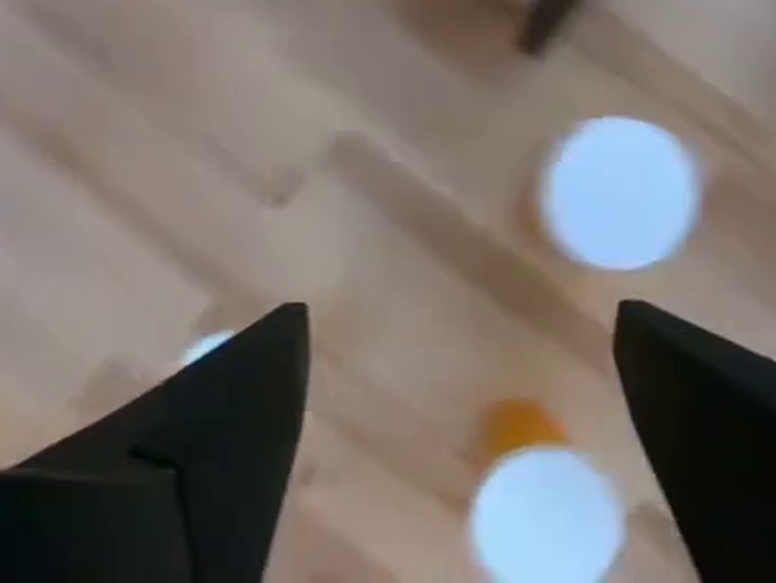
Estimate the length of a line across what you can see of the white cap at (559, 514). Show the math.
Actual span ~ 4.4 cm
Endpoints: (470, 514), (622, 514)
Apparent span = 622 - 470 = 152 px
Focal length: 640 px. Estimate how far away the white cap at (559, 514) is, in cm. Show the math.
Depth = focal length * actual span / apparent span = 640 * 4.4 / 152 = 18.5 cm
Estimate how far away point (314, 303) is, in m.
0.26
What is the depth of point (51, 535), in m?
0.04
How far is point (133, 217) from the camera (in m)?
0.26
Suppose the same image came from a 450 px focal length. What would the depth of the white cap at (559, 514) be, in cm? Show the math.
Depth = focal length * actual span / apparent span = 450 * 4.4 / 152 = 13.0 cm
